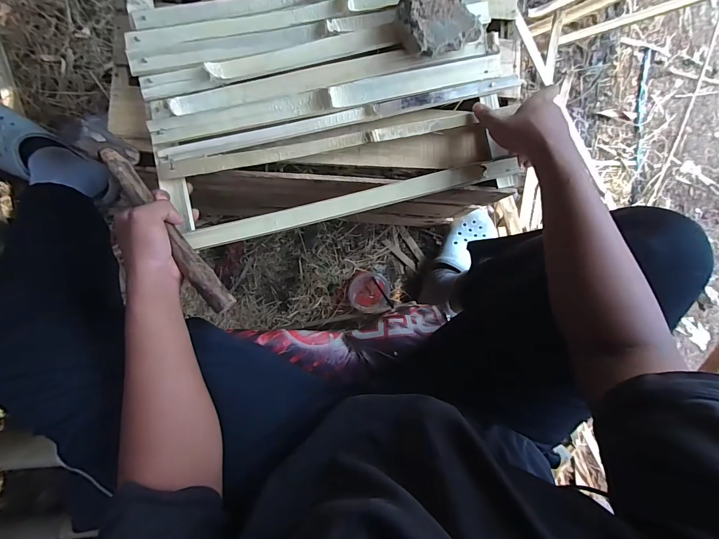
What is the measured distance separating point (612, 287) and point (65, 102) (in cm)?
102.9

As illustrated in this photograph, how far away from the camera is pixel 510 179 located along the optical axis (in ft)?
1.70

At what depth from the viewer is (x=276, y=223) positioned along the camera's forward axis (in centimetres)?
47.0

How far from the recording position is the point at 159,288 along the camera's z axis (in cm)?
39.0

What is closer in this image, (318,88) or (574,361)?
(574,361)

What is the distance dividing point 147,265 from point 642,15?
986mm

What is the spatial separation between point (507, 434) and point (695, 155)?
109.9cm

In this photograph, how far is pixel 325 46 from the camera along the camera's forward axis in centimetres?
48.2

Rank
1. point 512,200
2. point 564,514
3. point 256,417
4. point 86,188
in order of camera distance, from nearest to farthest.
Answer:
point 564,514
point 256,417
point 86,188
point 512,200

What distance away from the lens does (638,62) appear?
946mm

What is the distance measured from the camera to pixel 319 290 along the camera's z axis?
78.9 centimetres

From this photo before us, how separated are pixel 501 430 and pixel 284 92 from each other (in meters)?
0.52

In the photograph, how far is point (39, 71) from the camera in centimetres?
71.7

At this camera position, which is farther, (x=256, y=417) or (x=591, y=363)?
(x=256, y=417)

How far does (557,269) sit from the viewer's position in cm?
40.4

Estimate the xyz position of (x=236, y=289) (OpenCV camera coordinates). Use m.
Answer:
(-0.281, 0.046, 0.799)

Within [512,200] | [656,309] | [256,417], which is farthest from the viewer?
[512,200]

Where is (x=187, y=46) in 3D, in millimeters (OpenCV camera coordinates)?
(-231, -300, 469)

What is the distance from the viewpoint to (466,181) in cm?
50.5

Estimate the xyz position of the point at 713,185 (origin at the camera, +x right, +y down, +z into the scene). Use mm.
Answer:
(1017, -242, 999)

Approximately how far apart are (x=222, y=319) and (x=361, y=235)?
1.231 ft

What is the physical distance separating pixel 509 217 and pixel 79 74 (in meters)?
1.01
